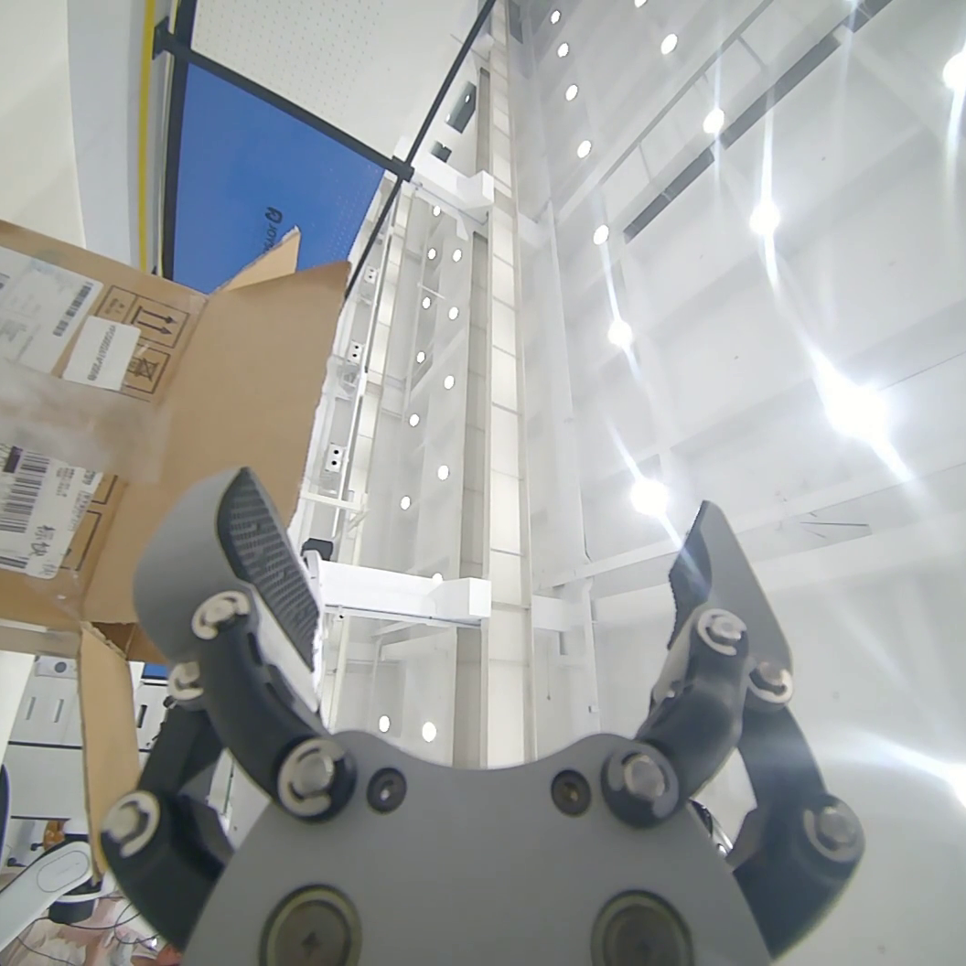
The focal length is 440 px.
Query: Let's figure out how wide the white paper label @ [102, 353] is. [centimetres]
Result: 3.2
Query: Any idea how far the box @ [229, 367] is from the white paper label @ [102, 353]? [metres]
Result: 0.077
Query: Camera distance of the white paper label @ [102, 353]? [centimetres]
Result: 25.2
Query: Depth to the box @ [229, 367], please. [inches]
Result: 10.2
